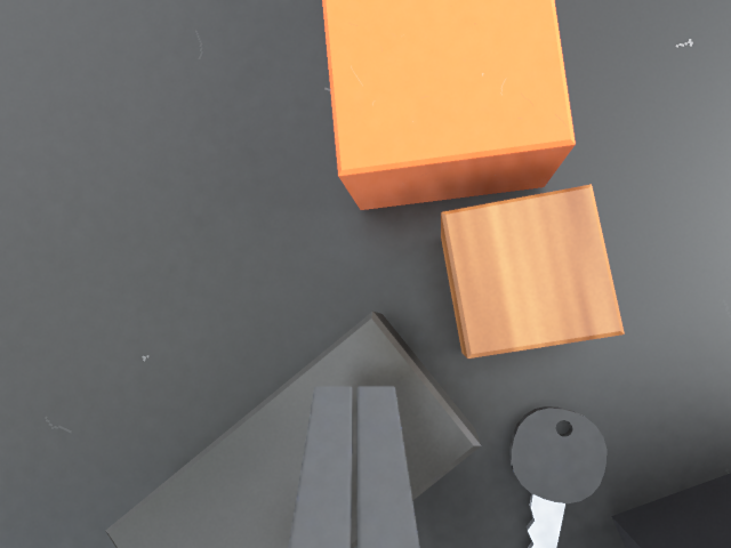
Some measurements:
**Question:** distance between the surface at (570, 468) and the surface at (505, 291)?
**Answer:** approx. 2.1 in

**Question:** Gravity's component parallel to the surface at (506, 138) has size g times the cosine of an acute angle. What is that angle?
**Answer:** approx. 90 degrees

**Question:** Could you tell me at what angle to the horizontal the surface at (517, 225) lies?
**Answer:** approx. 0 degrees

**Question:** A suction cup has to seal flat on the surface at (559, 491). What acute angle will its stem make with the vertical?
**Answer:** approx. 0 degrees

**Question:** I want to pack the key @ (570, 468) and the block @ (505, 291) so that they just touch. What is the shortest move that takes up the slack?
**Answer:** approx. 0.7 in

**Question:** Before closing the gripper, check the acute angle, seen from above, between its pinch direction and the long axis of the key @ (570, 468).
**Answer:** approx. 77 degrees

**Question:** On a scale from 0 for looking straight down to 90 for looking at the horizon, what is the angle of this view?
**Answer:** approx. 10 degrees

